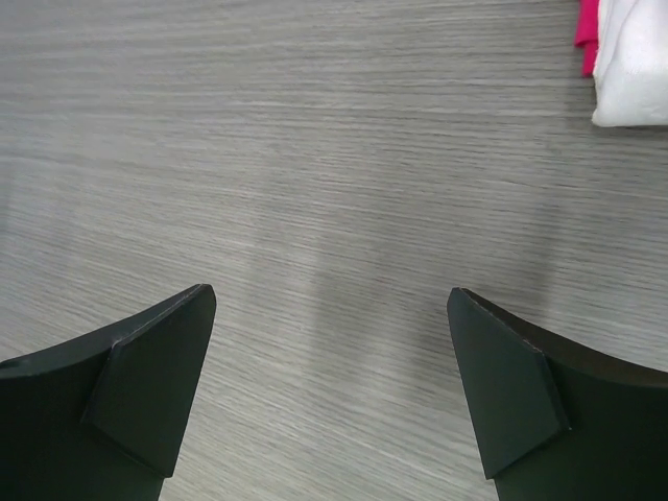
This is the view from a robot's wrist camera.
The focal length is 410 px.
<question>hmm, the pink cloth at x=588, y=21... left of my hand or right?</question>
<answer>Right.</answer>
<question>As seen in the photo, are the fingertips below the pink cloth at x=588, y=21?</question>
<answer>Yes.</answer>
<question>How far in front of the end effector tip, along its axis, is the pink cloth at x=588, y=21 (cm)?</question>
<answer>9.5 cm.</answer>
